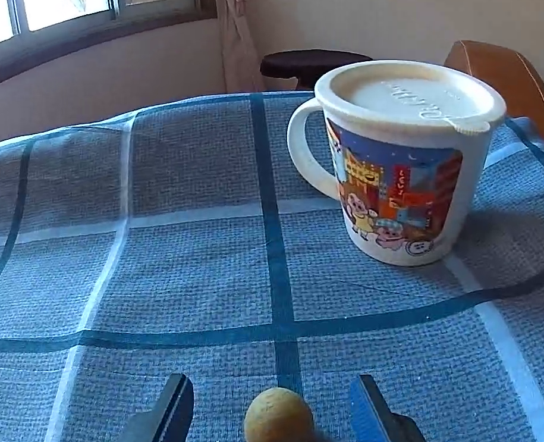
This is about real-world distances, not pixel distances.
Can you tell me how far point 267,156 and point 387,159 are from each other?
0.119 meters

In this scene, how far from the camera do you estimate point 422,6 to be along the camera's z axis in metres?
1.724

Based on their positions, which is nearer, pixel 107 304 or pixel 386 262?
pixel 107 304

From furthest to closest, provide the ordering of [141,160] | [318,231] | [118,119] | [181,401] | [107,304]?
1. [118,119]
2. [141,160]
3. [318,231]
4. [107,304]
5. [181,401]

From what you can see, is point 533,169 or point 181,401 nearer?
point 181,401

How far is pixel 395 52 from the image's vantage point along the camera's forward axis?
195.7 cm

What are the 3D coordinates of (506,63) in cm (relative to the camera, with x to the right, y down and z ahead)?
(72.1, -53.0, 89.9)

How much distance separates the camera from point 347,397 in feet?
0.445

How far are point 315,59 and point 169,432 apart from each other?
6.428ft

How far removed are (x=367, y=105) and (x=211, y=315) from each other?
0.128 meters

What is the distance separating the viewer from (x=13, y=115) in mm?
1074

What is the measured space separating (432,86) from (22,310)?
276mm

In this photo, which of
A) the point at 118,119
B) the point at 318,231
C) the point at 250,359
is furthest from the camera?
the point at 118,119

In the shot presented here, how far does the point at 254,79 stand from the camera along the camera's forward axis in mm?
2208

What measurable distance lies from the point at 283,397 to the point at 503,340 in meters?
0.109

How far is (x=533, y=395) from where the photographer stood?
113 mm

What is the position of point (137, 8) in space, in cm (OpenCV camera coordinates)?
(-65.8, -111.3, 154.6)

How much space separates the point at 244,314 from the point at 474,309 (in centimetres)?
11.8

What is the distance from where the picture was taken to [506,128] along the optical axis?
0.235 m

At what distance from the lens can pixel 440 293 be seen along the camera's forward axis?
17.7 centimetres

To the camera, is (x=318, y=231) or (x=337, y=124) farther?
(x=318, y=231)

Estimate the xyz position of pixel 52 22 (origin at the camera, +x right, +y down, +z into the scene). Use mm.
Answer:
(-910, -902, 1188)

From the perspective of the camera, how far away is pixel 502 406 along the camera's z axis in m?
0.116
